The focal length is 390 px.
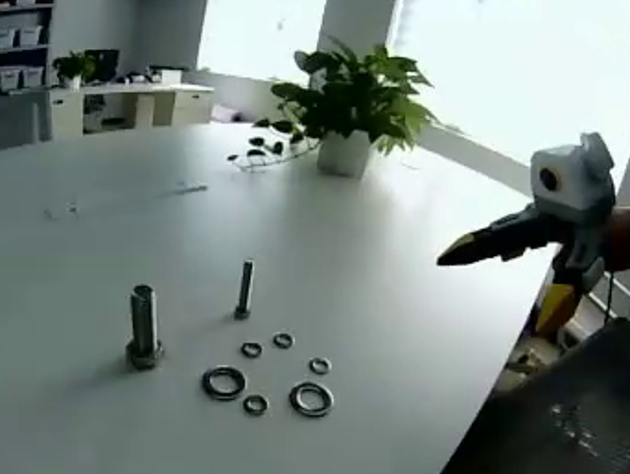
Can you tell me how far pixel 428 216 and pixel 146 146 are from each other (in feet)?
2.779

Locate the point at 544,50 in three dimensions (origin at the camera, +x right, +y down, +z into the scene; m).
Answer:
(1.512, -1.303, 2.045)

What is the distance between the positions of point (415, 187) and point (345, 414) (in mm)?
1006

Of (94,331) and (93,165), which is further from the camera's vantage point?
(93,165)

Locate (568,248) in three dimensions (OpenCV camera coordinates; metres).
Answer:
(0.231, -0.003, 0.303)

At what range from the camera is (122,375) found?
0.281 m

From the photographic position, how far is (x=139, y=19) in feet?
14.476

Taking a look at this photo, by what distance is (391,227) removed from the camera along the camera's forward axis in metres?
0.775

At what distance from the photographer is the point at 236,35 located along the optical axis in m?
3.640

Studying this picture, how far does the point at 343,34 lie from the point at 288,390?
3.158 metres

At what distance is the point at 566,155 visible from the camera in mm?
304

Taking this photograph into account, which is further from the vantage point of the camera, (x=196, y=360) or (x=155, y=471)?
(x=196, y=360)

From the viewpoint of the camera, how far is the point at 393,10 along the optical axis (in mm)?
2584

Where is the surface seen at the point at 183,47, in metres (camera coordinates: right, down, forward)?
(-1.444, -2.341, 4.096)

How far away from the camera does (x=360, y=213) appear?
0.823m

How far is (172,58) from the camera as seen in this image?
422.0 cm

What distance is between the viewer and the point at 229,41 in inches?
145.89

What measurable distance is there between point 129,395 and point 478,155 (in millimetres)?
2657

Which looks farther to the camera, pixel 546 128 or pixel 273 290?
pixel 546 128

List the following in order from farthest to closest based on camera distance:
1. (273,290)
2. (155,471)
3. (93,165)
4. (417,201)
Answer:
(417,201) → (93,165) → (273,290) → (155,471)

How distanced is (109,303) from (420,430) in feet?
1.099

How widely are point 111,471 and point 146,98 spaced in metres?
3.369

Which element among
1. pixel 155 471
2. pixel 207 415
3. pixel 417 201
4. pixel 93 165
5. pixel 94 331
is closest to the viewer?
pixel 155 471
